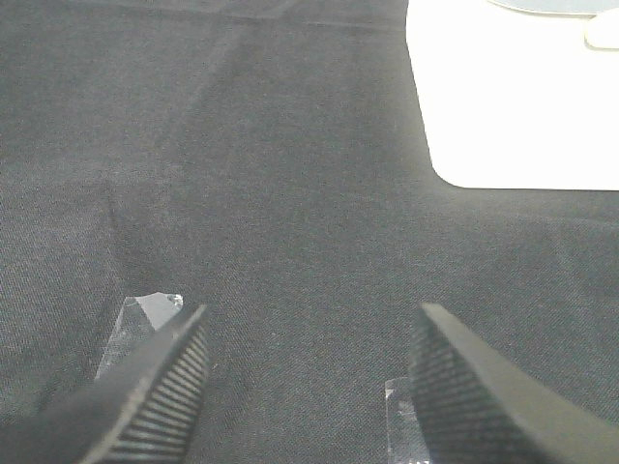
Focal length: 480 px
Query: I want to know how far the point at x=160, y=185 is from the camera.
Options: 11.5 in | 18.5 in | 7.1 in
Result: 18.5 in
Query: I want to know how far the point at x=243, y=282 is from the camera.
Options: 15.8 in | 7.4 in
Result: 15.8 in
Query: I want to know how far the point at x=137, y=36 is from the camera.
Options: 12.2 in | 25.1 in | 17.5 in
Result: 25.1 in
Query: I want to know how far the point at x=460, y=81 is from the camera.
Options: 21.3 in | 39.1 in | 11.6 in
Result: 21.3 in
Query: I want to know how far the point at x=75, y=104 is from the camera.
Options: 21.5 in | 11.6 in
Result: 21.5 in
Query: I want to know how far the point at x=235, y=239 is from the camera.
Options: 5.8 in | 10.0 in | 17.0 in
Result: 17.0 in
